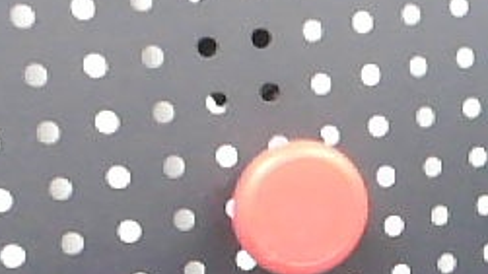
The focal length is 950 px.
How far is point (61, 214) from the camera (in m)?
0.268
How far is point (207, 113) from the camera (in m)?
0.275
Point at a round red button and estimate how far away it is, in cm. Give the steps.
Location: (300, 197)
Edge pixels: (236, 208), (368, 208)
Span in pixels = 368 - 236 = 132 px
Real span ≈ 3.8 cm
Depth = focal length * real span / span in pixels = 950 * 3.8 / 132 = 27.3 cm
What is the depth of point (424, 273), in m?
0.300
